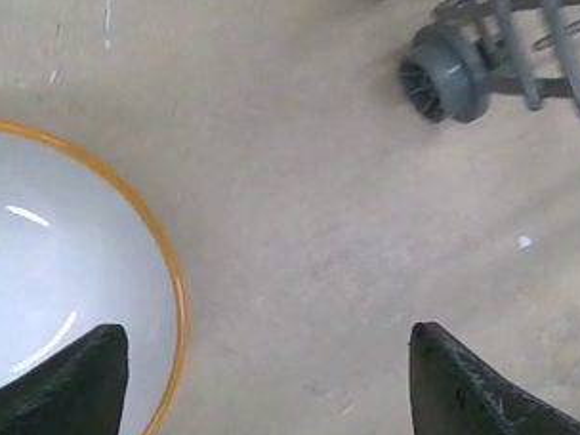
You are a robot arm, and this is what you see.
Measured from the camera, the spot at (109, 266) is 24.8 centimetres away.
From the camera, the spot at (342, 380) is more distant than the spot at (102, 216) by 3.9 centimetres.
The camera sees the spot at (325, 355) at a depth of 27.9 centimetres.
